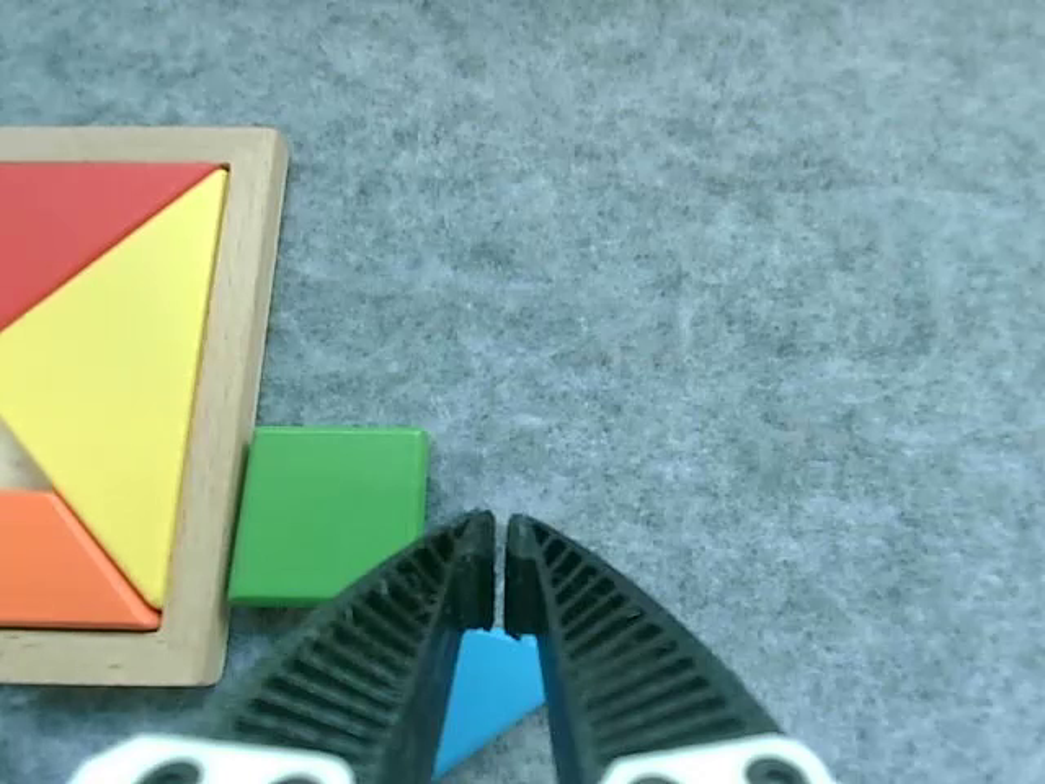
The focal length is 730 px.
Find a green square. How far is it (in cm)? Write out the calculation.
Pixel: (332, 505)
Endpoints: (240, 515), (423, 519)
Apparent size = sqrt((423 - 240)^2 + (519 - 515)^2) = 183 px
True size: about 3.6 cm
Distance = focal length * true size / apparent size = 730 * 3.6 / 183 = 14.4 cm
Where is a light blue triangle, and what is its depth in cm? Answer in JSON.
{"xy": [498, 686], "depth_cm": 13.6}
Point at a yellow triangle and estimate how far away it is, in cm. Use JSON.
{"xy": [100, 363], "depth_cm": 15.2}
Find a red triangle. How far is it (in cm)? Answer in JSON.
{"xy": [71, 211], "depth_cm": 16.3}
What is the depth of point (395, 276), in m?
0.169
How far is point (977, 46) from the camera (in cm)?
18.9
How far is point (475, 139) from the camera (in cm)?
18.0
